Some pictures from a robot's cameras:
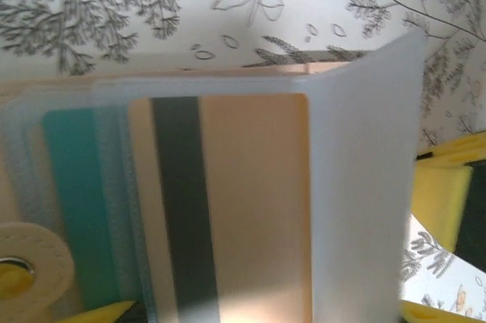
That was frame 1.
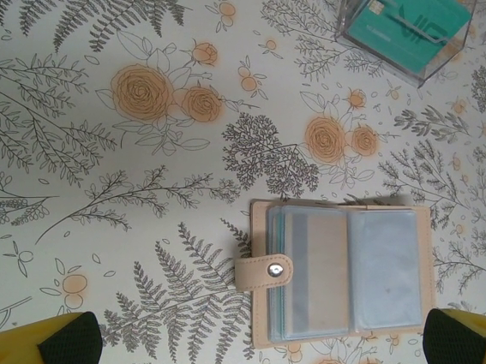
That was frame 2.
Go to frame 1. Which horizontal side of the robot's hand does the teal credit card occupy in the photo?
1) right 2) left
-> 2)
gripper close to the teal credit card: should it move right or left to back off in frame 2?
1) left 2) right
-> 1)
